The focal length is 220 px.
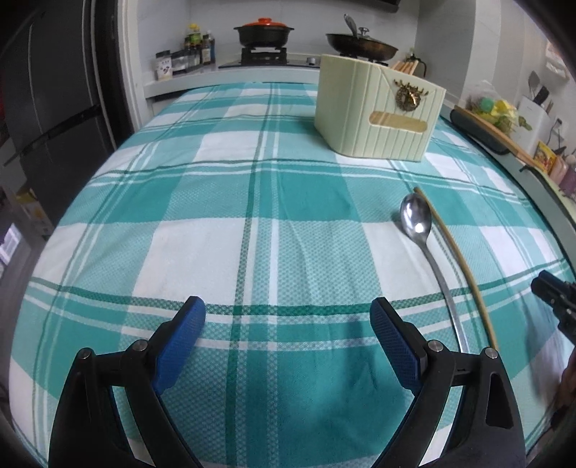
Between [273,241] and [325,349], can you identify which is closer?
[325,349]

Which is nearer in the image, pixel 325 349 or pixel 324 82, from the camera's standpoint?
pixel 325 349

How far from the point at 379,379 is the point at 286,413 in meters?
0.055

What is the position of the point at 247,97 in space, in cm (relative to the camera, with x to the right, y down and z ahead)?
(-9.1, -32.9, 43.9)

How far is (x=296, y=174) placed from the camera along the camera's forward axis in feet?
0.732

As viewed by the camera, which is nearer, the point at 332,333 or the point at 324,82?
the point at 332,333

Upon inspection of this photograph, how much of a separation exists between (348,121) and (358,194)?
94mm

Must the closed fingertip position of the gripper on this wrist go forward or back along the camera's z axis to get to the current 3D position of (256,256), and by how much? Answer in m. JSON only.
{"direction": "forward", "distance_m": 0.023}

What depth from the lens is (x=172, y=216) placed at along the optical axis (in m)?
0.176

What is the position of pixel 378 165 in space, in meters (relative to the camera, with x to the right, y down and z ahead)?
(0.116, -0.091, 0.252)

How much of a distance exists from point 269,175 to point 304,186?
38 millimetres

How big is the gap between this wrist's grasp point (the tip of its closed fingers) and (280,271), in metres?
0.021

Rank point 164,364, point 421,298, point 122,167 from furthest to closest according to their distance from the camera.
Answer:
point 122,167 > point 421,298 > point 164,364

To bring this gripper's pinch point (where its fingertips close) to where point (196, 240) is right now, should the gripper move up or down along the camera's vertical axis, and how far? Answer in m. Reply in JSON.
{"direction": "up", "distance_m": 0.033}

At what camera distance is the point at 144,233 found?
162 millimetres

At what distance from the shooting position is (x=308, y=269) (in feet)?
0.486

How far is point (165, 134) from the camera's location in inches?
11.79

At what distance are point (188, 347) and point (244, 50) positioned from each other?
0.965 m

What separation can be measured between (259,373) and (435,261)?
157 mm

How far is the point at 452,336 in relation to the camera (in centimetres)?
11.2

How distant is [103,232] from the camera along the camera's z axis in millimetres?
160

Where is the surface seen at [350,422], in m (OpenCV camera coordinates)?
(0.034, 0.097, 0.084)

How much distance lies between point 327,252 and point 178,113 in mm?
443

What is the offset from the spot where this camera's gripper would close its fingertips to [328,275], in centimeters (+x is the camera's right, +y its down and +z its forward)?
(2.9, -1.0, 1.6)

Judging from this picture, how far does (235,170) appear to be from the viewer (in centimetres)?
22.5

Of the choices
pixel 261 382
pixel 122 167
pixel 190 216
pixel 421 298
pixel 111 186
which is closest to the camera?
pixel 261 382

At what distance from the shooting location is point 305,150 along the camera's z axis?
260 millimetres
